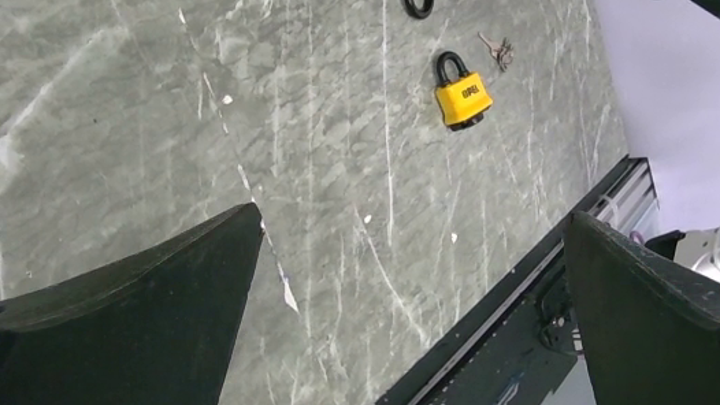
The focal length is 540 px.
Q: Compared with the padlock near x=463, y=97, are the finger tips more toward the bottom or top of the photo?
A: bottom
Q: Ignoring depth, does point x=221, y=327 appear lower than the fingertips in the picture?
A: yes
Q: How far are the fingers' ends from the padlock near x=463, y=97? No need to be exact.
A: 34 centimeters
